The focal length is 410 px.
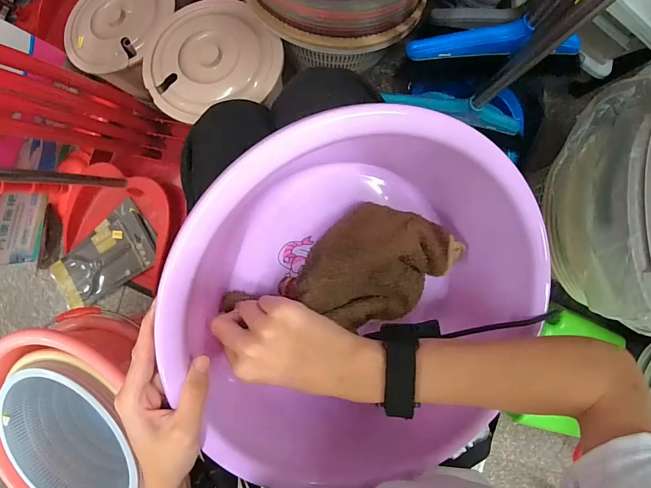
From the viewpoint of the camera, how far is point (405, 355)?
0.283 metres

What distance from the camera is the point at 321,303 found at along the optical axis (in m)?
0.318

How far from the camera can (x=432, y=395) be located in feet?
0.894

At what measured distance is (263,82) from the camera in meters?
0.565

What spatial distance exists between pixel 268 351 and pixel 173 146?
636mm

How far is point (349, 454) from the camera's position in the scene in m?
0.337

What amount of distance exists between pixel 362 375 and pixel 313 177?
0.588 ft

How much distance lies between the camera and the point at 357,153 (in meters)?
0.357

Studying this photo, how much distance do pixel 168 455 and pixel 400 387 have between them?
0.173m

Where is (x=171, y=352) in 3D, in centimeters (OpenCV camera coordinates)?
(-10.0, 7.2, 24.6)

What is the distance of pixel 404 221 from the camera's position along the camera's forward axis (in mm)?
349

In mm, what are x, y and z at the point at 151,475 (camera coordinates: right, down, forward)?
(-122, 172, 242)

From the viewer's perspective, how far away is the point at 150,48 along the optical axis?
545 millimetres

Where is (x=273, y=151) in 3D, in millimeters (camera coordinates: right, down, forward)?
(-30, -55, 236)

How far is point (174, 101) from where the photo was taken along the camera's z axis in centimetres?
57.1

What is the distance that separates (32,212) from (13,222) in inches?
2.68
